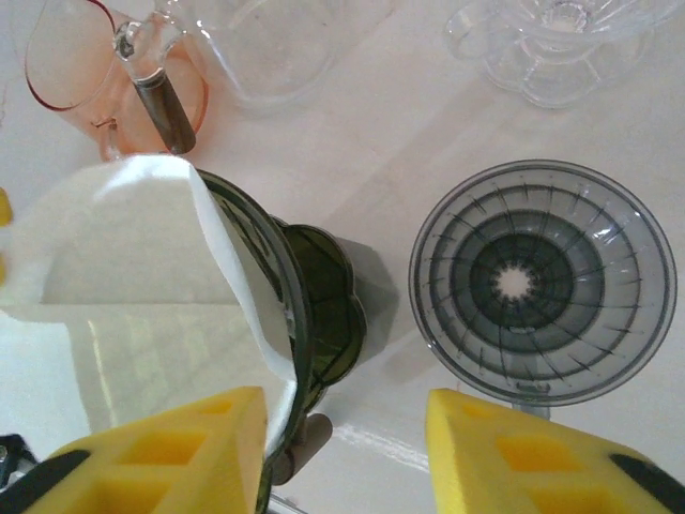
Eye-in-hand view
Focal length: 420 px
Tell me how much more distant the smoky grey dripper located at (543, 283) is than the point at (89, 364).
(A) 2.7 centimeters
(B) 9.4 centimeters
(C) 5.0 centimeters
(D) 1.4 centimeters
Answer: B
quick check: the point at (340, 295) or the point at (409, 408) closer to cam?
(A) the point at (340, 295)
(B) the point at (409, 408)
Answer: A
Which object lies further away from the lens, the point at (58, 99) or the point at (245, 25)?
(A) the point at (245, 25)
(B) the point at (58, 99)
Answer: A
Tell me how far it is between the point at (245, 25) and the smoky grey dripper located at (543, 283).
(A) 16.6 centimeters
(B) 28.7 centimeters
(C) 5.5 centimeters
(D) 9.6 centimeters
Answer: B
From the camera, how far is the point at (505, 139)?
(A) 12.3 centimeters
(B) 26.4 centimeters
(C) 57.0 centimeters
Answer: B
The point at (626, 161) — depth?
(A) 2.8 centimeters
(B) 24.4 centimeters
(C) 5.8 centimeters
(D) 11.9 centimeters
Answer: B
